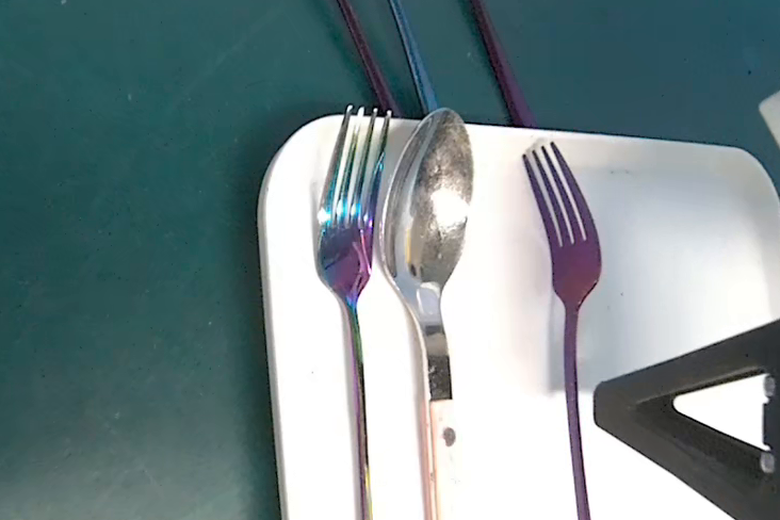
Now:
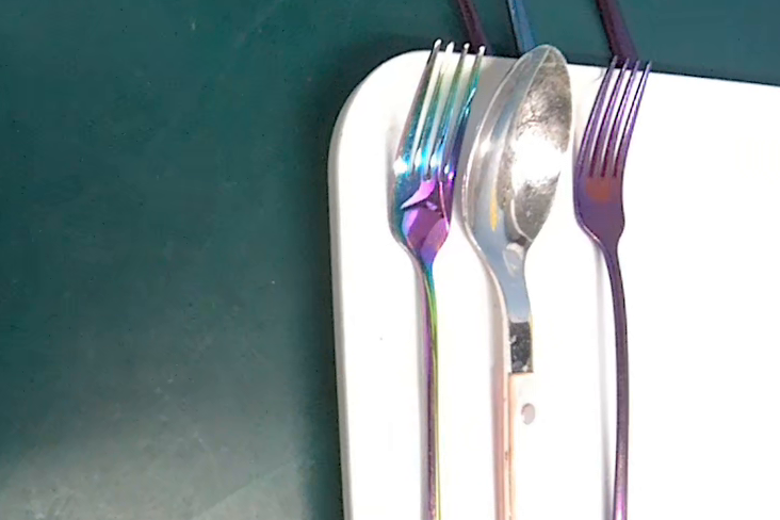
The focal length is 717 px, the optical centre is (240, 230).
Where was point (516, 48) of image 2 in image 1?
[421, 111]
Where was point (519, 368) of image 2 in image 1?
[439, 395]
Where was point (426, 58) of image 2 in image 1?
[341, 120]
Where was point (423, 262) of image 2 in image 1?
[348, 303]
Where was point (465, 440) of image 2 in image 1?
[392, 463]
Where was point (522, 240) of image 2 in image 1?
[437, 280]
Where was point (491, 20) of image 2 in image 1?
[399, 87]
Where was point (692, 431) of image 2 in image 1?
[602, 447]
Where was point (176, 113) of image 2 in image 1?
[116, 174]
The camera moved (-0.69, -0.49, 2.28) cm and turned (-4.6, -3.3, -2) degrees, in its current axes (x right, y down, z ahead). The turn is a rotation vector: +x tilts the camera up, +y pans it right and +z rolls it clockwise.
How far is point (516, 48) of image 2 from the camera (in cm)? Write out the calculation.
In image 1: (421, 111)
Lens distortion: small, but non-square pixels can throw off triangulation
Depth by eye ≈ 25.2 cm
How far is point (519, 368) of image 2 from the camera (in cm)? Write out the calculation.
In image 1: (439, 395)
Lens distortion: small, but non-square pixels can throw off triangulation
Depth by eye ≈ 23.4 cm
